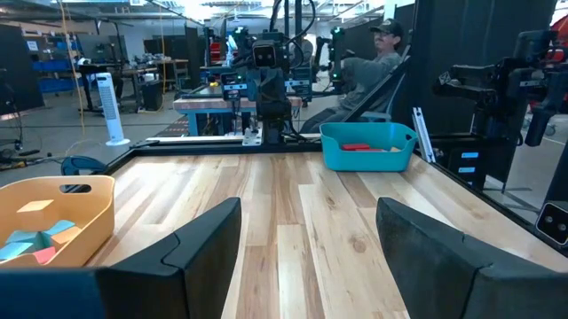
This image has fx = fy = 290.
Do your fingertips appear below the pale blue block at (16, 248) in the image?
no
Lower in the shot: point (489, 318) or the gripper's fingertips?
point (489, 318)
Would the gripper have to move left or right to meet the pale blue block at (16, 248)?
left
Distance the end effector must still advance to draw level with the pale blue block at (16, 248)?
7.2 inches
